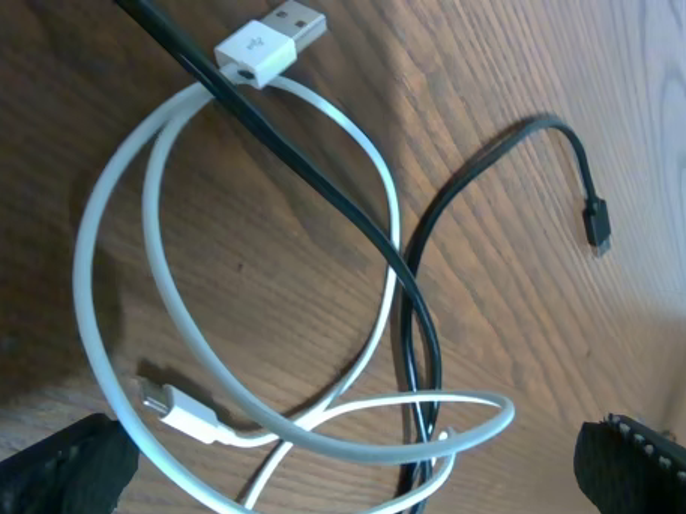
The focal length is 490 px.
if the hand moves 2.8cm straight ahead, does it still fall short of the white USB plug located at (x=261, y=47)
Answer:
Yes
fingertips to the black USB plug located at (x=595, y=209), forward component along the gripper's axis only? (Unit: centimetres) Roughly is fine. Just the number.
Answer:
20
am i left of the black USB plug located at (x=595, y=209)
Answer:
Yes
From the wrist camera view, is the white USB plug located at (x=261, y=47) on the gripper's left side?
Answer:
Yes
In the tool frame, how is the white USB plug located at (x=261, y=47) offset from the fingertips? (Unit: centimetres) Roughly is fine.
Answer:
left by 2, up by 7 and forward by 5
